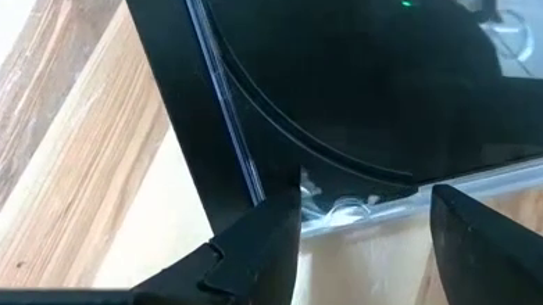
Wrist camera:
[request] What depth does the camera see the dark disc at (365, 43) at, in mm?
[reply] It's 113 millimetres away.
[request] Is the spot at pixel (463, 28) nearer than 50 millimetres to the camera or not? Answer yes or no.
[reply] no
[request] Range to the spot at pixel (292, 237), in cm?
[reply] I'd estimate 9.5 centimetres.
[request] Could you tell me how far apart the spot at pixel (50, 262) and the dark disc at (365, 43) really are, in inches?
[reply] ~4.6 inches
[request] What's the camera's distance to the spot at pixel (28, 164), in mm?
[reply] It's about 164 millimetres away.
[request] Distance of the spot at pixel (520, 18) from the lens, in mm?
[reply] Roughly 109 millimetres.
